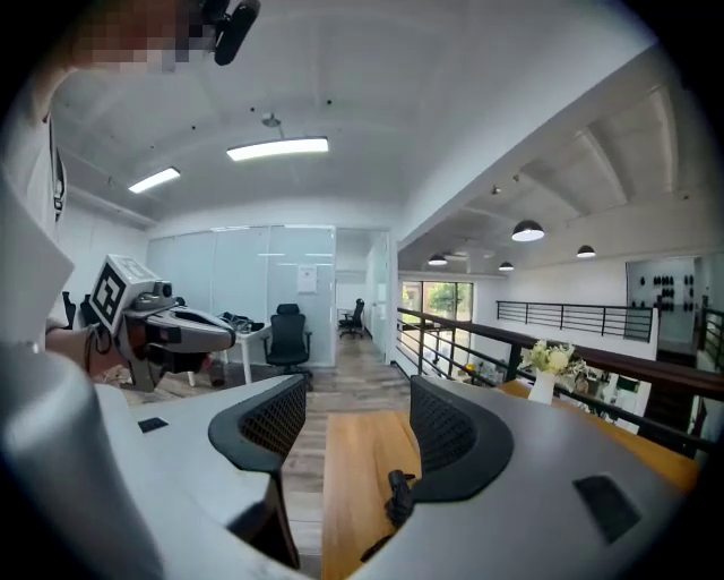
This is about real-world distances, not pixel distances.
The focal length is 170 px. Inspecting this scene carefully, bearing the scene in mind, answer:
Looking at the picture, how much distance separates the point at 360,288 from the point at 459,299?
4083 millimetres

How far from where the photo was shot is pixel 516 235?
1.872 metres

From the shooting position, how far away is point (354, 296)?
4529mm

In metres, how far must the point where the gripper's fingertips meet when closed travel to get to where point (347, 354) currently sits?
3.195

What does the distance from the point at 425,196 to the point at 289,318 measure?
7.710 feet

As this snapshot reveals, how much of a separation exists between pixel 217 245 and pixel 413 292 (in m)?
5.422

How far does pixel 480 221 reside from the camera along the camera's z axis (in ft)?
12.310

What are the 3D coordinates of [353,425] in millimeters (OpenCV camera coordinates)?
(-34, 485, 520)

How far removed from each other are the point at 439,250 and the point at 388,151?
140.11 inches

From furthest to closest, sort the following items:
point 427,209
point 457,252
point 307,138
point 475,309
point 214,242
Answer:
1. point 475,309
2. point 457,252
3. point 214,242
4. point 427,209
5. point 307,138

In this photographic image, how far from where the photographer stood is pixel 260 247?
2.320 m

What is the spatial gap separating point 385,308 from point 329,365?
1.266m

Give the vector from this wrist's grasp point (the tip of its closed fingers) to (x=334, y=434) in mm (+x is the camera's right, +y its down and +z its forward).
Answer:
(-89, 432, 364)

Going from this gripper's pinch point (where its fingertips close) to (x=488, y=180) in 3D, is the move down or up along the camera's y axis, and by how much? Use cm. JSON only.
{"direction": "up", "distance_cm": 86.2}

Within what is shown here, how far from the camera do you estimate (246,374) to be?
1493 millimetres

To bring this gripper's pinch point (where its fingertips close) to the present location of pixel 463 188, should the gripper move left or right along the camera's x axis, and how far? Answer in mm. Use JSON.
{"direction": "right", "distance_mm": 813}

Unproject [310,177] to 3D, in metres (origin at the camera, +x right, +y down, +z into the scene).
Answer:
(-0.840, -1.811, 2.385)

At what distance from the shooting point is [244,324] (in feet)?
5.597

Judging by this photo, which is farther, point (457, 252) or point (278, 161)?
point (457, 252)

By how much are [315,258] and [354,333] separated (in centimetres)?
248.0

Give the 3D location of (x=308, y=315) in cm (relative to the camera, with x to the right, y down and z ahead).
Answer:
(-81.7, 37.8, 247.1)

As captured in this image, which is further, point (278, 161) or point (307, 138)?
point (278, 161)

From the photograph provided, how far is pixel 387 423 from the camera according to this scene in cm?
52.8

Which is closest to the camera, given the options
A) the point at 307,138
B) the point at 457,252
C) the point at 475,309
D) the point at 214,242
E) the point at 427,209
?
the point at 307,138

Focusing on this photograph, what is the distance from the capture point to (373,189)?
2543mm

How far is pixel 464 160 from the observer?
1059mm
